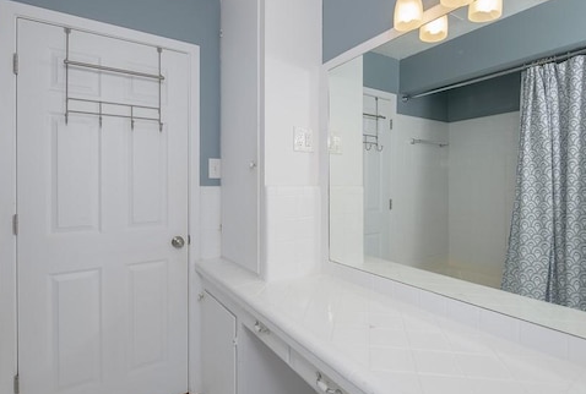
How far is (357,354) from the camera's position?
911 millimetres

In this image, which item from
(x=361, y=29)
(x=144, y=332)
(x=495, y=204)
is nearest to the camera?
(x=495, y=204)

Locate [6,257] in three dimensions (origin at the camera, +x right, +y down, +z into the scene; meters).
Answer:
(-1.32, 0.28, 1.54)

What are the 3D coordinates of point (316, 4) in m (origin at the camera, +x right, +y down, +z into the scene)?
(0.14, -1.06, 1.71)

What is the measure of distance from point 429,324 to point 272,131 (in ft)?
3.54

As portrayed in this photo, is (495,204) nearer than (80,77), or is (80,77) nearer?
(495,204)

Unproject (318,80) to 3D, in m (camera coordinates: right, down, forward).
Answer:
(0.14, -0.65, 1.73)

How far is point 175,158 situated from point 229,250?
2.08 ft

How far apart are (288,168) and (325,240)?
17.0 inches

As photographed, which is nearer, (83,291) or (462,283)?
(462,283)

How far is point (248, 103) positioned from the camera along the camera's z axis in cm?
169

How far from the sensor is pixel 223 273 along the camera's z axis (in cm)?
174

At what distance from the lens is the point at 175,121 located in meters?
1.90

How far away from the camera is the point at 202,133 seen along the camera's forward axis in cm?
199

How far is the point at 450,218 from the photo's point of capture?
4.03 feet

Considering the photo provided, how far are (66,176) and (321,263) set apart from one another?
1.38 meters

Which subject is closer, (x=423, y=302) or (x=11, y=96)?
(x=423, y=302)

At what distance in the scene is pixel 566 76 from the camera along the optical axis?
0.88m

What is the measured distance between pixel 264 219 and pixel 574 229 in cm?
119

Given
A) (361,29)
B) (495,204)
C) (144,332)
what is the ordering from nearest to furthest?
1. (495,204)
2. (361,29)
3. (144,332)

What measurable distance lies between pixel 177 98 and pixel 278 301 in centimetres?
132

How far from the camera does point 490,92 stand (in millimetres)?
1070

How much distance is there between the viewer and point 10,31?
1500mm
